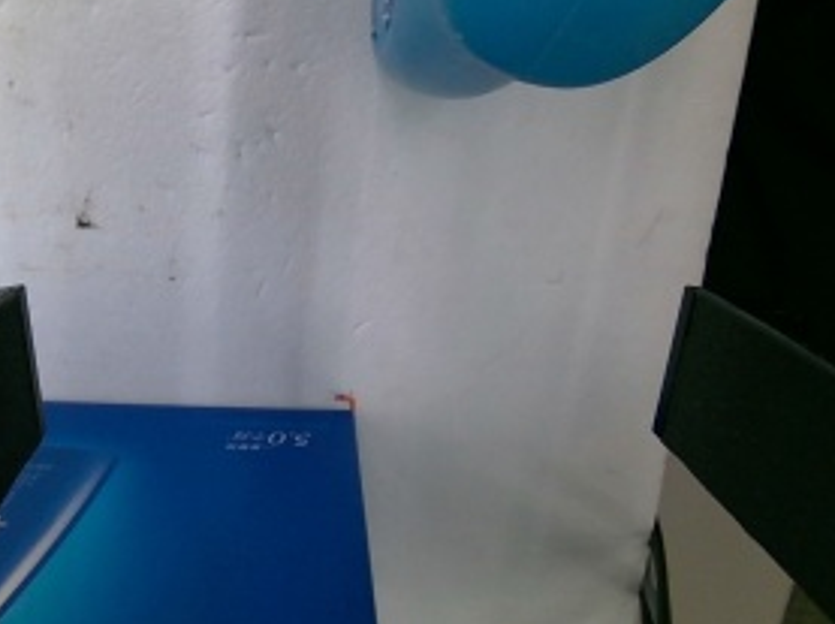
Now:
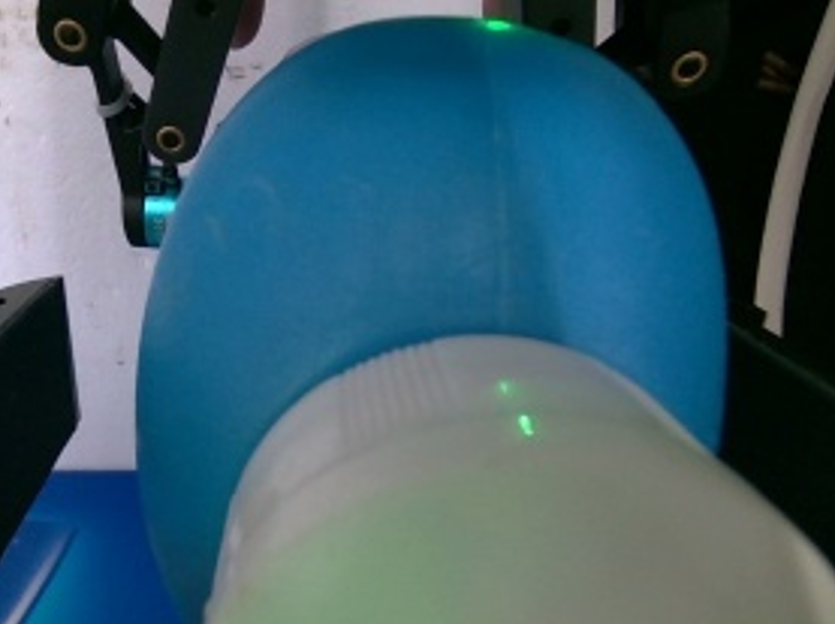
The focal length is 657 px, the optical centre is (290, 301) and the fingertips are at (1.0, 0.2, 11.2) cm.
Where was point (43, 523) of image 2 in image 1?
[78, 450]
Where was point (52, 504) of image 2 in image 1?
[87, 434]
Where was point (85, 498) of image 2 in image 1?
[125, 431]
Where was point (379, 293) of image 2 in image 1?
out of view
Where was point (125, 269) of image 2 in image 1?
[182, 166]
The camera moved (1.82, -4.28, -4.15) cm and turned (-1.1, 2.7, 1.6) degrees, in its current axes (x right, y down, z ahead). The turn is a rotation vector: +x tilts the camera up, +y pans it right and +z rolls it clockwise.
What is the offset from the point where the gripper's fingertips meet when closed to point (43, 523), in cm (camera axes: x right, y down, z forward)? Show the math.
Match in image 1: (78, 450)
Lens distortion: small
Corrected for the turn = (78, 450) rotated by (1.1, -2.7, -1.6) degrees = (48, 445)
Parallax in y = 445 - 523 = -78 px
Pixels from centre = 445 - 301 = 144 px
Depth = (focal length * move down - pixels from centre * move ahead) / parallax = (657 * (-4.28) - 144 * (-4.15)) / (-78) = (-2811.96 - (-597.6)) / (-78) = -2214.36 / (-78) = 28.4 cm
Right of the camera = (x - centre x) * depth / focal length = (43 - 290) * 28.4 / 657 = -10.7 cm
Down from the camera = (y - centre y) * depth / focal length = (523 - 301) * 28.4 / 657 = 9.6 cm
From the fingertips = (right, down, depth) - fingertips = (-10.7, 9.6, 28.4) - (1.0, 0.2, 11.2) = (-11.7, 9.4, 17.2) cm
Would closing now pinch that exact spot? no
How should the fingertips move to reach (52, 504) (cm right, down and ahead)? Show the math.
Match in image 1: (87, 434)
Lens distortion: small
Corrected for the turn = (87, 434) rotated by (1.1, -2.7, -1.6) degrees = (57, 429)
Parallax in y = 429 - 504 = -75 px
Pixels from centre = 429 - 301 = 128 px
Depth = (focal length * move down - pixels from centre * move ahead) / parallax = (657 * (-4.28) - 128 * (-4.15)) / (-75) = (-2811.96 - (-531.2)) / (-75) = -2280.76 / (-75) = 30.4 cm
Right of the camera = (x - centre x) * depth / focal length = (52 - 290) * 30.4 / 657 = -11.0 cm
Down from the camera = (y - centre y) * depth / focal length = (504 - 301) * 30.4 / 657 = 9.4 cm
From the fingertips = (right, down, depth) - fingertips = (-11.0, 9.4, 30.4) - (1.0, 0.2, 11.2) = (-12.0, 9.2, 19.2) cm
Would closing now pinch that exact spot? no
